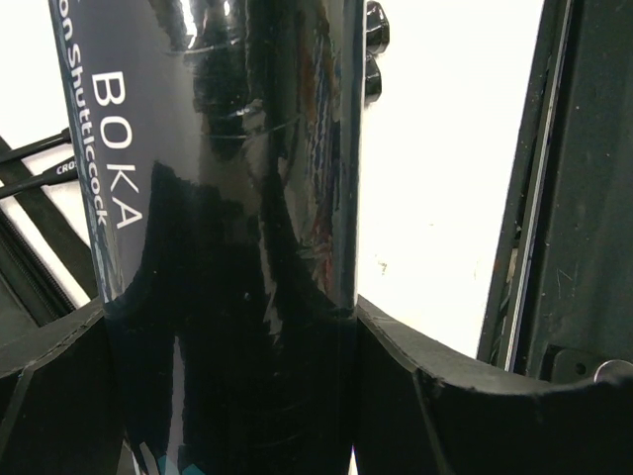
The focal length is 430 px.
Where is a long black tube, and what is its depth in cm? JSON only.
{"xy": [213, 84], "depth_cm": 7.2}
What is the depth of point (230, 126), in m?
0.074
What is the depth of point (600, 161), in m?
0.267
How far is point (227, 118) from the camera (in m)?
0.074
